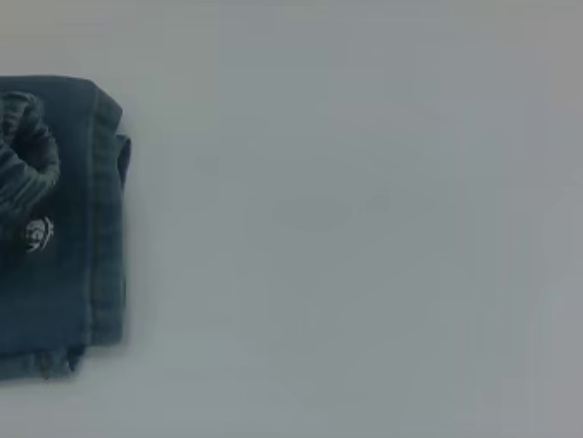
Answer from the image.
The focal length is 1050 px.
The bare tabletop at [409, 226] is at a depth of 62.1 cm.
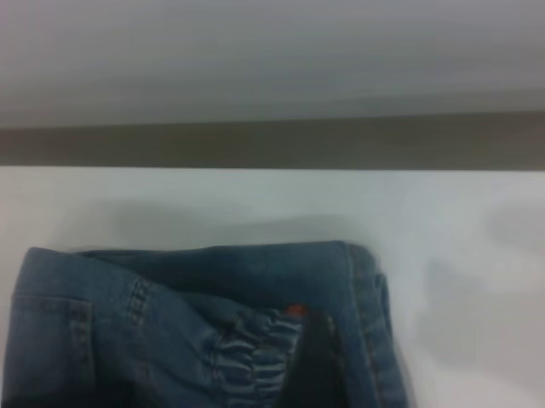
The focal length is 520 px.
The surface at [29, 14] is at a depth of 37.0 cm.
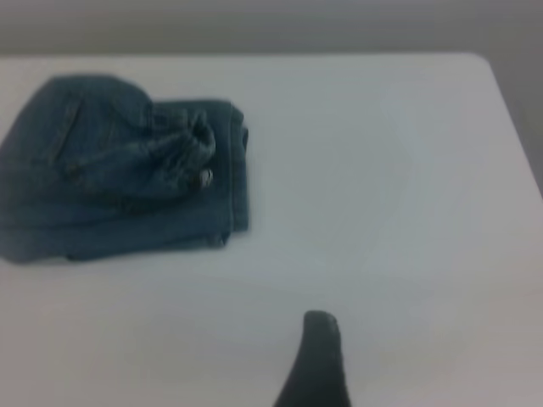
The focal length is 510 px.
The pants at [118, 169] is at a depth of 50.9 cm.
